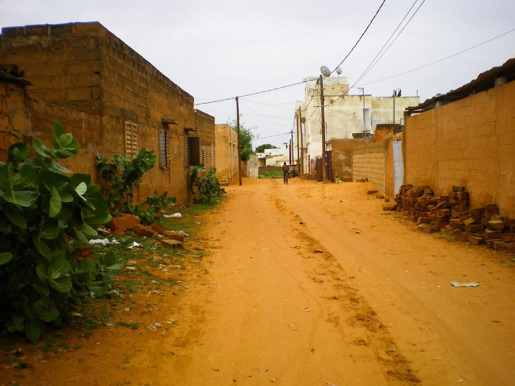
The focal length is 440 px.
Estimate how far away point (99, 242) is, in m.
7.703
